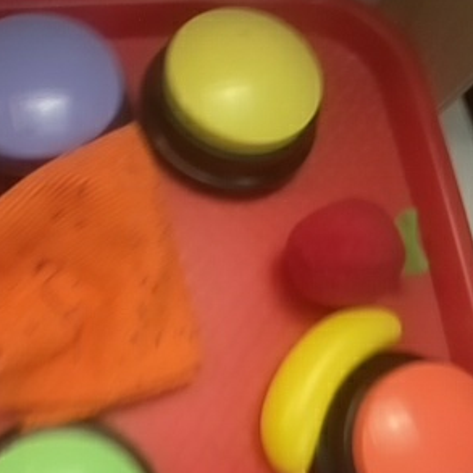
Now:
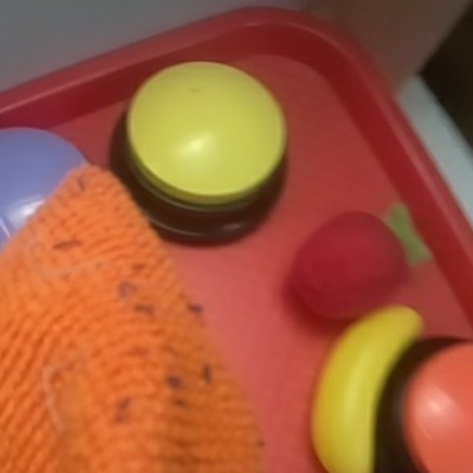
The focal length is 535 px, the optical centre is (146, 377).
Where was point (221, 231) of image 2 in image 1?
[230, 184]
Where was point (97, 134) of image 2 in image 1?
[137, 60]
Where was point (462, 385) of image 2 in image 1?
[425, 405]
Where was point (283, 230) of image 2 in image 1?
[292, 205]
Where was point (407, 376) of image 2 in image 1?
[372, 383]
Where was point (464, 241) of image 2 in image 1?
[465, 268]
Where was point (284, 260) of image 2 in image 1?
[285, 235]
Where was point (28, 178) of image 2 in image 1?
[53, 69]
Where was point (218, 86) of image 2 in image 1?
[268, 40]
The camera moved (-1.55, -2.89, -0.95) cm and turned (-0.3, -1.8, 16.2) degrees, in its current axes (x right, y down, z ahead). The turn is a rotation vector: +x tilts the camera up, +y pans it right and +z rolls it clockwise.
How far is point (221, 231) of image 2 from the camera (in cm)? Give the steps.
Match in image 1: (230, 184)
Lens distortion: small
With the camera's turn undone = (230, 184) rotated by (0.3, 1.8, -16.2) degrees = (189, 162)
Shift in y = 162 − 231 = -69 px
Pixels from centre = 162 − 377 = -215 px
Depth = (focal length × move down − pixels from centre × move ahead) ÷ shift = (535 × (-2.89) − (-215) × (-0.95)) ÷ (-69) = (-1546.15 − 204.25) ÷ (-69) = -1750.4 ÷ (-69) = 25.4 cm
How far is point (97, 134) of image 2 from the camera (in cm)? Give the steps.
Match in image 1: (137, 60)
Lens distortion: too large to triangulate
Depth by eye ≈ 26.7 cm
